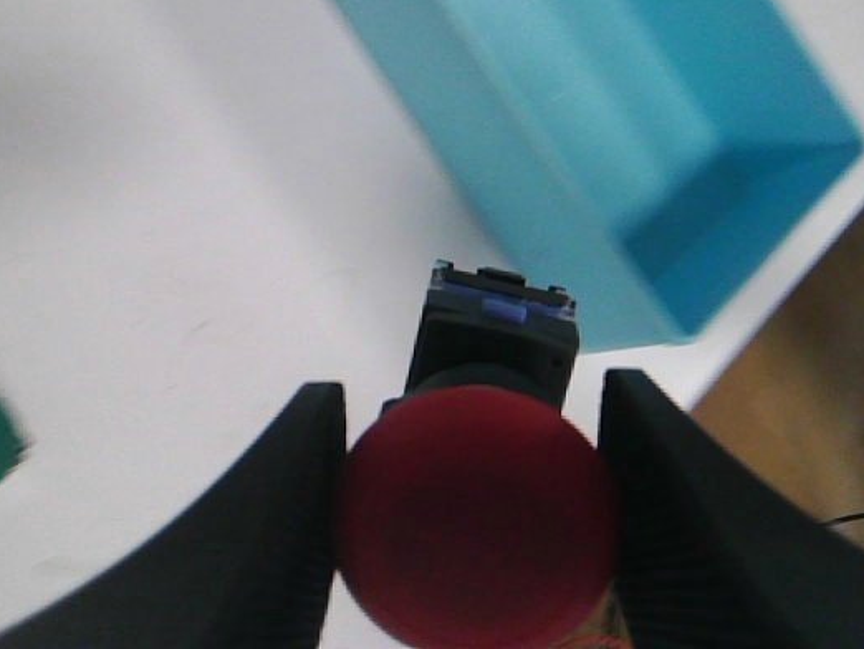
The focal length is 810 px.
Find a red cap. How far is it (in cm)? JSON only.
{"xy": [479, 512], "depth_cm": 9.9}
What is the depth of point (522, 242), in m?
0.49
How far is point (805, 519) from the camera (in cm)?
7.9
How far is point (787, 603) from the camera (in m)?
0.07
